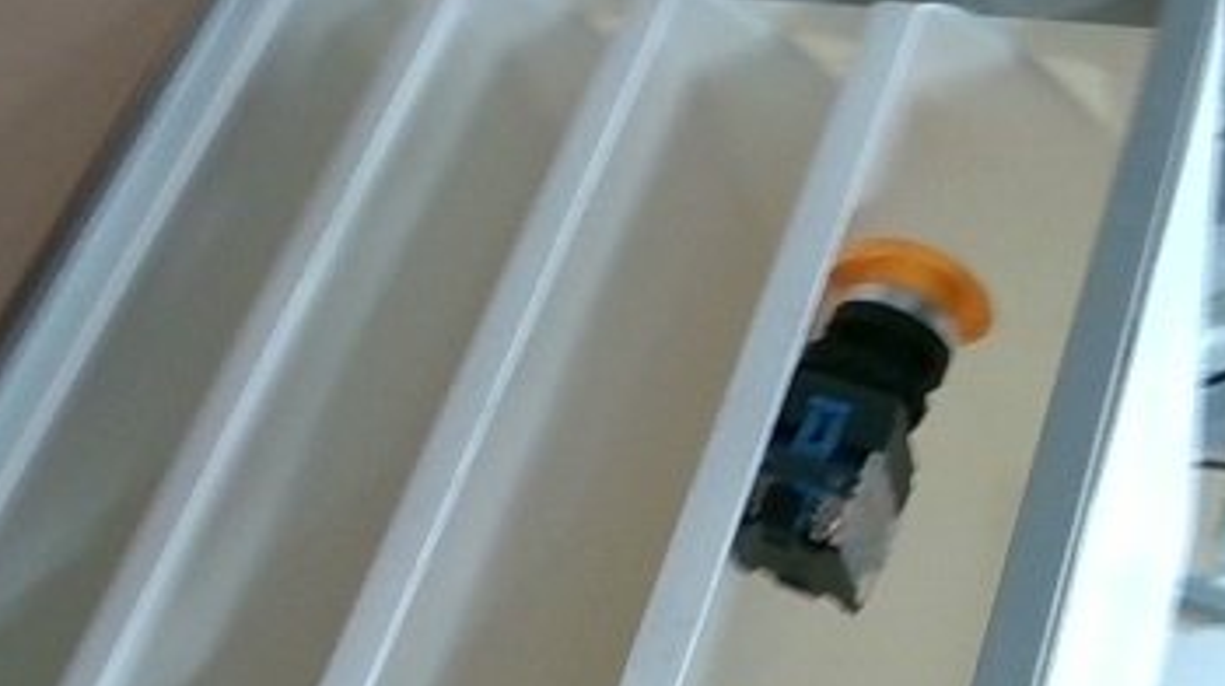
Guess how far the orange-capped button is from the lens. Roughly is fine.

That's 29cm.

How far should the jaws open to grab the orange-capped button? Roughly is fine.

Approximately 3cm.

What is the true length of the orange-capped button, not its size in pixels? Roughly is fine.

Roughly 8cm.

